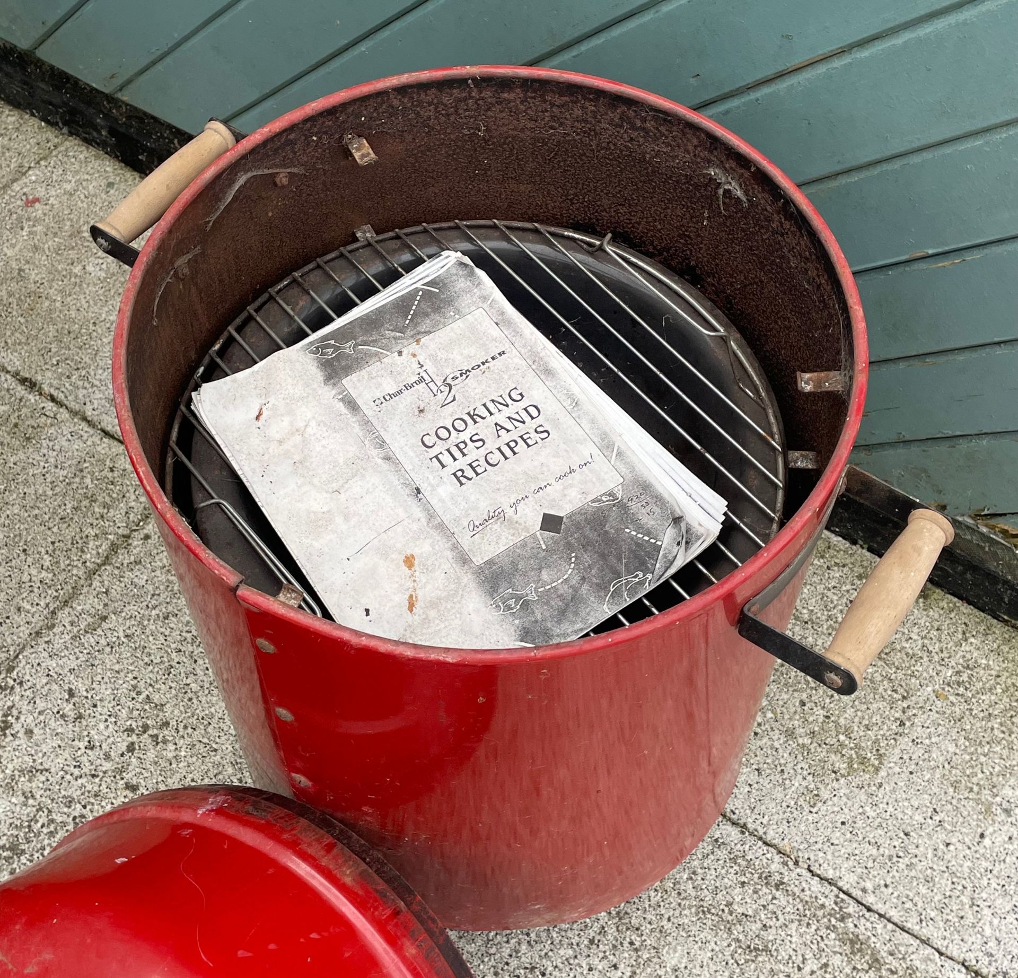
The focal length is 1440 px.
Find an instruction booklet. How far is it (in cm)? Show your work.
Position in the image: (454, 472)
Opposite edges: (210, 382), (690, 557)
Apparent size = sqrt((690 - 210)^2 + (557 - 382)^2) = 511 px
Physical size ≈ 29.5 cm
Distance = focal length * physical size / apparent size = 1440 * 29.5 / 511 = 83.1 cm
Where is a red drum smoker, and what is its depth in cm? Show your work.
Position in the image: (624, 312)
Opposite edges: (429, 73), (606, 905)
Apparent size = sqrt((606 - 429)^2 + (905 - 73)^2) = 851 px
Physical size ≈ 49.8 cm
Distance = focal length * physical size / apparent size = 1440 * 49.8 / 851 = 84.3 cm
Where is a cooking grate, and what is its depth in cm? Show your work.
Position in the image: (584, 322)
Opposite edges: (191, 383), (766, 383)
Apparent size = 766 - 191 = 575 px
Physical size ≈ 35.8 cm
Distance = focal length * physical size / apparent size = 1440 * 35.8 / 575 = 89.7 cm
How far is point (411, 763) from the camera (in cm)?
75.2
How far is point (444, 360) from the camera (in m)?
0.863
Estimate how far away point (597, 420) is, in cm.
84.5
